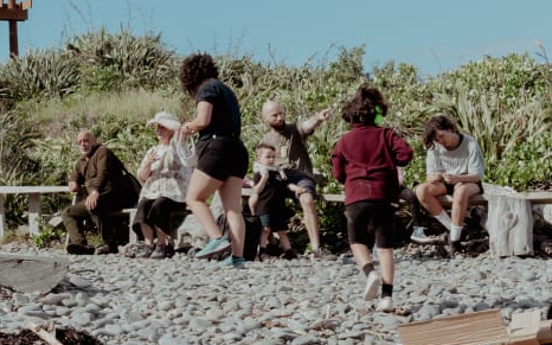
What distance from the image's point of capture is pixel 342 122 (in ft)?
41.5

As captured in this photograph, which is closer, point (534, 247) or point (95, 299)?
point (95, 299)

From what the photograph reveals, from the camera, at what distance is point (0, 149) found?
1370 cm

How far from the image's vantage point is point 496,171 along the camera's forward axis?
36.5 feet

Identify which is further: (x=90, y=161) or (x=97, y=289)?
(x=90, y=161)

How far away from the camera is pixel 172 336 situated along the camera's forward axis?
6070 mm

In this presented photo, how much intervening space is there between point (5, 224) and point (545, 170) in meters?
5.75

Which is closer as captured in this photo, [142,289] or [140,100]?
[142,289]

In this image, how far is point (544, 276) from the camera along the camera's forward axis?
8.53 metres

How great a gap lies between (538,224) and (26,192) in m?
5.20

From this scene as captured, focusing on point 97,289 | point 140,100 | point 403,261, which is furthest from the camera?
point 140,100

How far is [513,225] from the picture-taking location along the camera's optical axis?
989cm

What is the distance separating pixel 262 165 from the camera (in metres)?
10.0

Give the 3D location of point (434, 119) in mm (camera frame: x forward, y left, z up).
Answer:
(9882, -1348, 461)

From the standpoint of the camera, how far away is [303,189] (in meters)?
9.87

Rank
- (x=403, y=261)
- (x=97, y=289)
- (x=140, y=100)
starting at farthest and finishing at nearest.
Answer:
1. (x=140, y=100)
2. (x=403, y=261)
3. (x=97, y=289)

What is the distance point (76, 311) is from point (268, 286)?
170 cm

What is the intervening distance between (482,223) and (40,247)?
443 centimetres

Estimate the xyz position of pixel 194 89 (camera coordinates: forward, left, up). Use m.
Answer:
(8.63, 0.62, 0.64)

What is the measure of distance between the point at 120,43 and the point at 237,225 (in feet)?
40.9

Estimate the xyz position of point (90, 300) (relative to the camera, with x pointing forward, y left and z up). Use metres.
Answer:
(6.98, 1.16, -0.80)

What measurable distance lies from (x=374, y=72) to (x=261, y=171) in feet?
24.2

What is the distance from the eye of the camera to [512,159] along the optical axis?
37.3 ft
